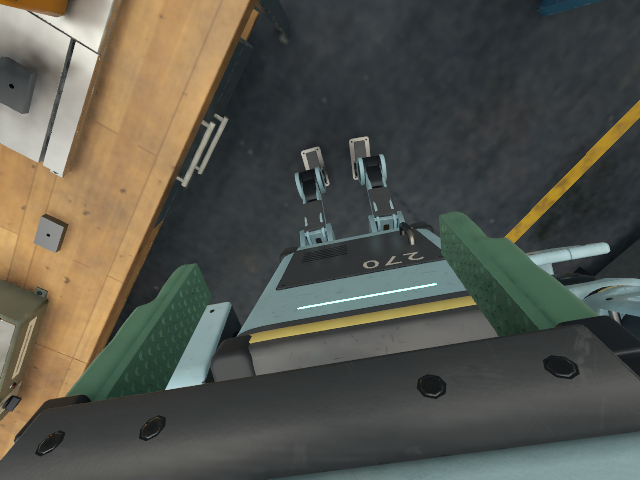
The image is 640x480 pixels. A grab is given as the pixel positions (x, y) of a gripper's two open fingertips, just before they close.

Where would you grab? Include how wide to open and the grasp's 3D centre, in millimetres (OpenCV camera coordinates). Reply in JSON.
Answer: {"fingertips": [[35, 226], [67, 242]], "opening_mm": 74, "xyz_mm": [-630, -12, 772]}

